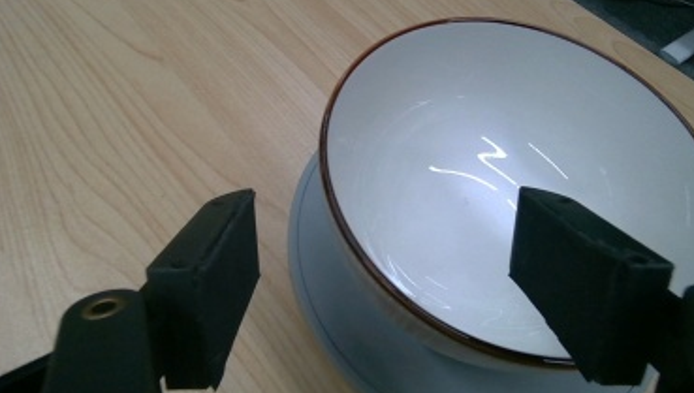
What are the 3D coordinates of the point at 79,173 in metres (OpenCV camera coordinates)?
(-0.117, -0.010, 0.179)

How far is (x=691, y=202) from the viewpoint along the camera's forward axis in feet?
0.391

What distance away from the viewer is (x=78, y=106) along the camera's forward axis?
197 millimetres

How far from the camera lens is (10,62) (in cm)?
20.6

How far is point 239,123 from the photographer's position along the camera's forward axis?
200 mm

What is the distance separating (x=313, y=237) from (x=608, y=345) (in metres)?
0.116

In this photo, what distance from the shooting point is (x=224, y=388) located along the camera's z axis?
0.474 ft

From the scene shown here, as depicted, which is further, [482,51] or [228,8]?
[228,8]

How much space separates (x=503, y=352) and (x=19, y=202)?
192mm

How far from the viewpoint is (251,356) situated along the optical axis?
0.150 meters

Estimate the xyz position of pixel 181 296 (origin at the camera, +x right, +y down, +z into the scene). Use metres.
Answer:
(-0.026, 0.016, 0.065)

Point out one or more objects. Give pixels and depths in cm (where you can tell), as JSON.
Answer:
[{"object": "bowl", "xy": [471, 179]}, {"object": "plate", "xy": [330, 335], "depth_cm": 15.2}]

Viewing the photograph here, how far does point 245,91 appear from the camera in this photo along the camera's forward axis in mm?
210

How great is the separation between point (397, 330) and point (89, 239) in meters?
0.128

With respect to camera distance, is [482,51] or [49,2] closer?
[482,51]

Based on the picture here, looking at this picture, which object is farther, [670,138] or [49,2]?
[49,2]

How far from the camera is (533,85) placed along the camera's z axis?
0.146 metres

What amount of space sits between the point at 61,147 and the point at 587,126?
21.9 cm
